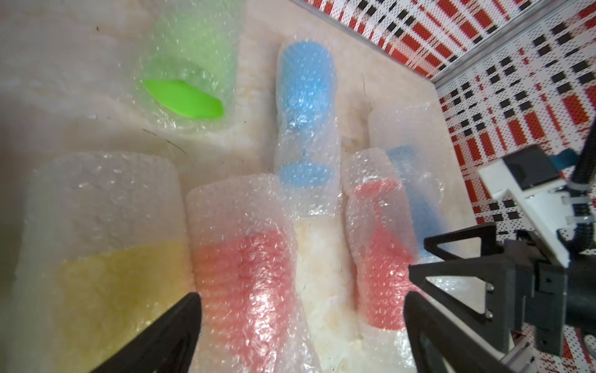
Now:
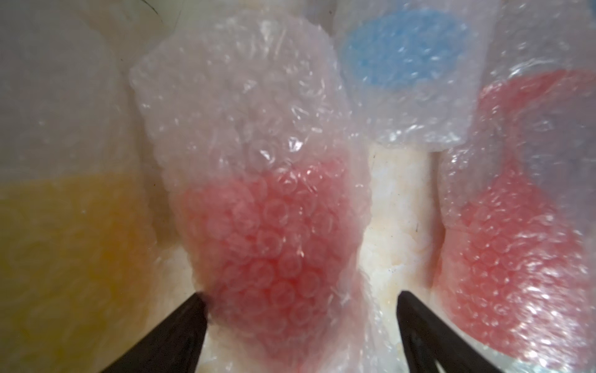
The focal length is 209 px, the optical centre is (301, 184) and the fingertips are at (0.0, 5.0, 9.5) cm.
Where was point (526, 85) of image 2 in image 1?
[371, 186]
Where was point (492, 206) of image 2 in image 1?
[371, 245]
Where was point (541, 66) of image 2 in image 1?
[372, 178]
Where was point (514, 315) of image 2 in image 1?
[391, 303]
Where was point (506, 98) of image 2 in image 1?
[365, 191]
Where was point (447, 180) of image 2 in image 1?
[351, 235]
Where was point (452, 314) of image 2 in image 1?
[367, 317]
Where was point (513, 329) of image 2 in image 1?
[392, 311]
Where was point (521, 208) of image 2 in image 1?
[382, 243]
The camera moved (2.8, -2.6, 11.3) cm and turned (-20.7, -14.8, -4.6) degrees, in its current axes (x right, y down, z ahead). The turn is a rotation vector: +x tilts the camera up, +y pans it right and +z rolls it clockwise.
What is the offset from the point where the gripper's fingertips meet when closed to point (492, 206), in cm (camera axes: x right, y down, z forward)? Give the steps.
In image 1: (371, 245)
Lens distortion: small
With the camera's turn undone = (371, 245) rotated by (20.7, 14.8, 4.6) degrees = (431, 178)
Parallax in x = 431 - 492 = -61 px
Pixels from centre = 431 - 301 = 130 px
Depth = (focal length × move right - pixels from centre × move ahead) / parallax = (209 × 2.8 - 130 × 11.3) / (-61) = (585.2 - 1469) / (-61) = -883.8 / (-61) = 14.5 cm
Right of the camera = (x - centre x) × depth / focal length = (492 - 301) × 14.5 / 209 = 13.3 cm
Down from the camera = (y - centre y) × depth / focal length = (206 - 184) × 14.5 / 209 = 1.5 cm
From the fingertips = (right, down, depth) - fingertips = (13.3, 1.5, 14.5) - (0.0, 5.0, 9.5) = (13.3, -3.5, 5.0) cm
Is that point where the fingertips would close? no
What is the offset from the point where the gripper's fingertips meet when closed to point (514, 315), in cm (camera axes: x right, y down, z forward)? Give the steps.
In image 1: (391, 303)
Lens distortion: small
With the camera's turn undone = (391, 303) rotated by (20.7, 14.8, 4.6) degrees = (438, 235)
Parallax in y = 235 - 315 = -80 px
Pixels from centre = 235 - 184 = 51 px
Depth = (focal length × move down - pixels from centre × move ahead) / parallax = (209 × (-2.6) - 51 × 11.3) / (-80) = (-543.4 - 576.3) / (-80) = -1119.7 / (-80) = 14.0 cm
Right of the camera ≈ 14.3 cm
Down from the camera ≈ 8.3 cm
From the fingertips = (right, down, depth) - fingertips = (14.3, 8.3, 14.0) - (0.0, 5.0, 9.5) = (14.3, 3.3, 4.5) cm
Is that point where the fingertips would close? no
